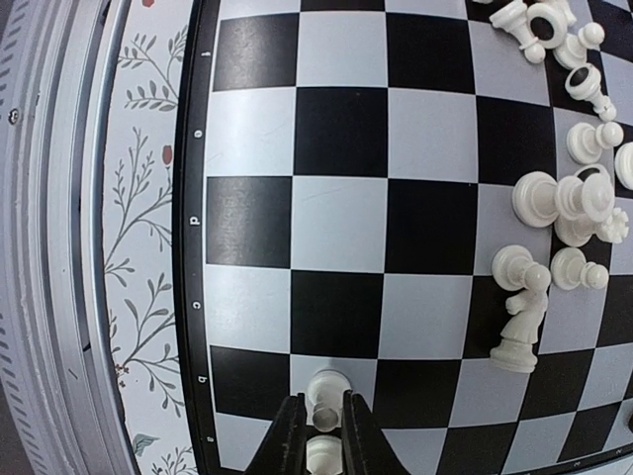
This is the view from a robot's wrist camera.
1. Find out if point column 564, row 246 is farther than 300 mm from the camera
Options: Yes | No
No
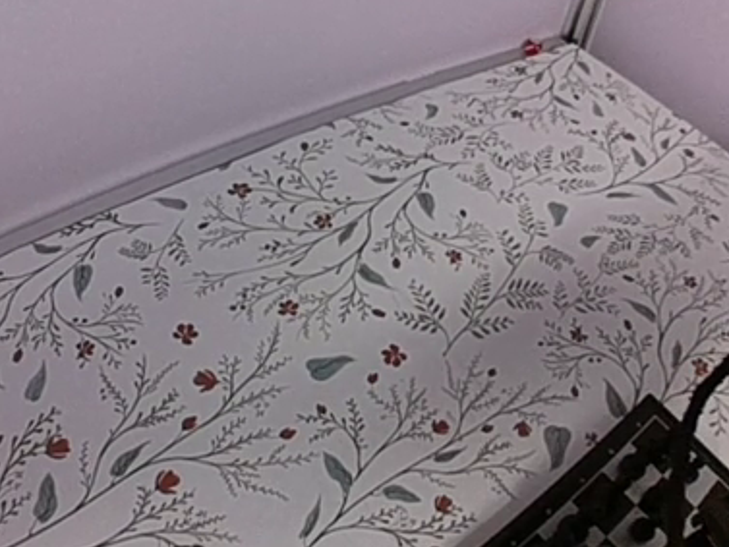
2. Find out if point column 294, row 350 is farther than 630 mm from the camera
Options: No | Yes
No
